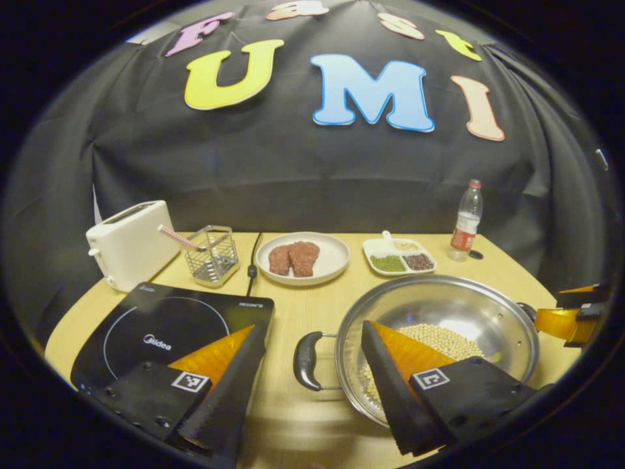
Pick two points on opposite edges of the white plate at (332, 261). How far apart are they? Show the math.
Real span: about 21.7 cm
Opposite edges: (256, 258), (349, 258)
Apparent span = 349 - 256 = 93 px
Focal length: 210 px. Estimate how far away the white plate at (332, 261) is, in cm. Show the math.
Distance from the camera = focal length * real span / apparent span = 210 * 21.7 / 93 = 49.0 cm
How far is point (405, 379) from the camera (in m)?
0.070
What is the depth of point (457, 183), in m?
0.515
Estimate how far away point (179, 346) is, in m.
0.194
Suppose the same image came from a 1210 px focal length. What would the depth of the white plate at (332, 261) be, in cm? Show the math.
Distance from the camera = focal length * real span / apparent span = 1210 * 21.7 / 93 = 282.3 cm
